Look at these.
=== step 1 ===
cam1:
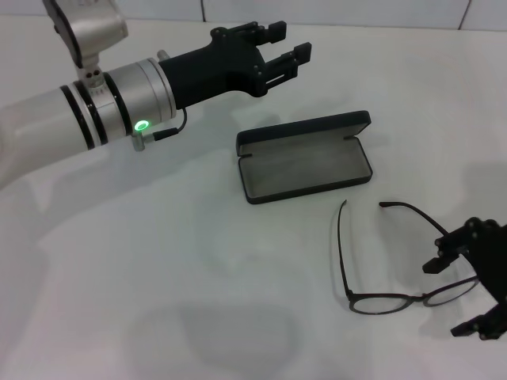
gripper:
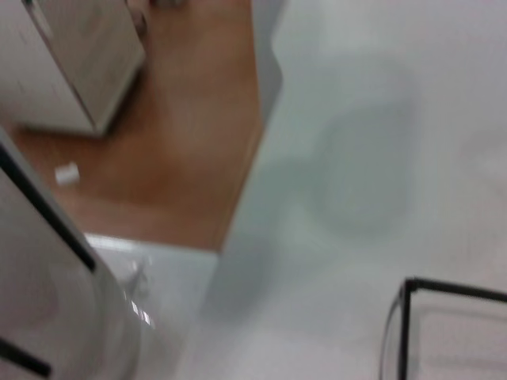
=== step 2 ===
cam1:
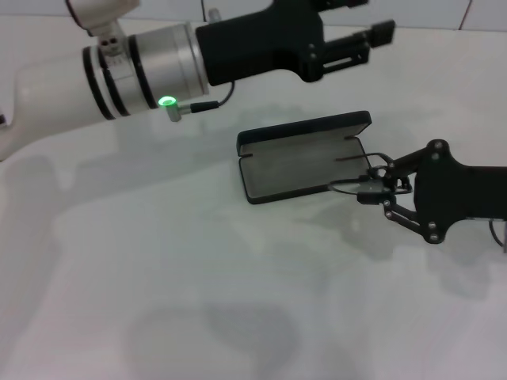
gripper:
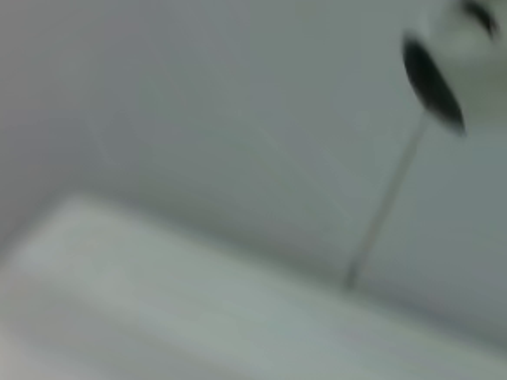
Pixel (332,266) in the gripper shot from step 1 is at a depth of 29.7 cm.
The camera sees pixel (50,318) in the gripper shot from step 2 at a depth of 57.0 cm.
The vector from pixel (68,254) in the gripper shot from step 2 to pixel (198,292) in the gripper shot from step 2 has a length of 8.2 cm.
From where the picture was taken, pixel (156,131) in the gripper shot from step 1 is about 95.9 cm away.
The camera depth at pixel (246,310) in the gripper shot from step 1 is 28.9 cm.
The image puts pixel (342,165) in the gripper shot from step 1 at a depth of 34.0 cm.
